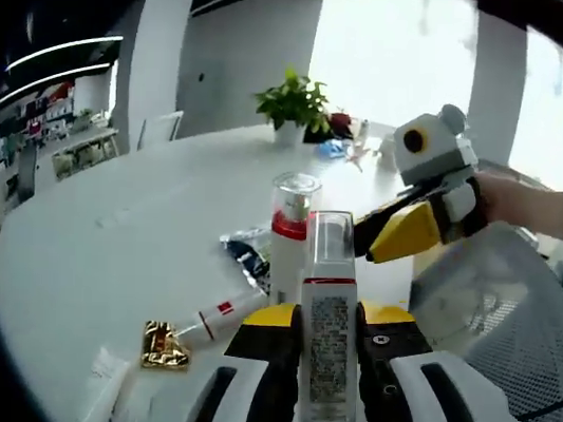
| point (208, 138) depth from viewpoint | 43.9 in. |
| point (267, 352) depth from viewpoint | 2.7 in. |
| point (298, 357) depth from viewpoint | 3.4 in. |
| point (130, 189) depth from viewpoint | 20.9 in. |
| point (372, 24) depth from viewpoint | 60.6 in. |
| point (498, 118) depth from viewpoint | 49.6 in. |
